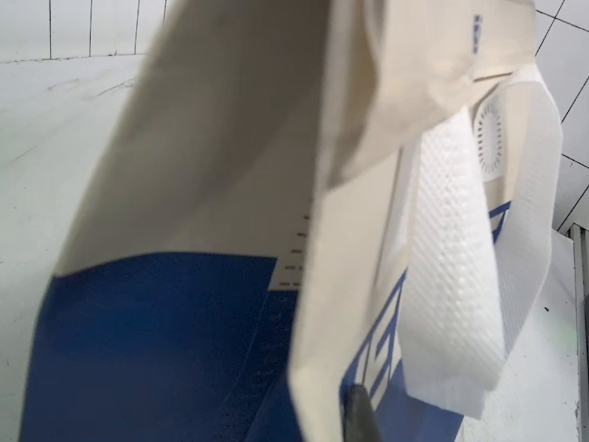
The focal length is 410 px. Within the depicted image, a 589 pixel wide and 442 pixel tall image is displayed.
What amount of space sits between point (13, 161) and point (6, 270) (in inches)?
5.02

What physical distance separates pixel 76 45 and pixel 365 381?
0.666m

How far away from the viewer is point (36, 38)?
0.557 m

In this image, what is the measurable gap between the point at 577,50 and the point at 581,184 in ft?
0.639

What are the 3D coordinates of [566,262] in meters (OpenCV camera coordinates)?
(0.365, 0.050, 0.528)

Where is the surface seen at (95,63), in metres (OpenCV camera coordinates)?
(-0.276, -0.209, 0.578)

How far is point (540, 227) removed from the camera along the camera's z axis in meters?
0.158

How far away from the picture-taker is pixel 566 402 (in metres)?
0.349

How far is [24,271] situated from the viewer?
0.978 feet

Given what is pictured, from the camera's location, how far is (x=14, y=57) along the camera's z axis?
54.6 cm

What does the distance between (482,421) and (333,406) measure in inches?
11.48

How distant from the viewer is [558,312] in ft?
1.458

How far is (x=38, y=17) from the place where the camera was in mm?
545

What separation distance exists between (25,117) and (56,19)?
0.213 metres

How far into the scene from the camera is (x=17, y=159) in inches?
15.04

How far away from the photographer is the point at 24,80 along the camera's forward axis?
485mm

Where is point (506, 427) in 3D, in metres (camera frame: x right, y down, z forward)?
(0.162, 0.144, 0.315)
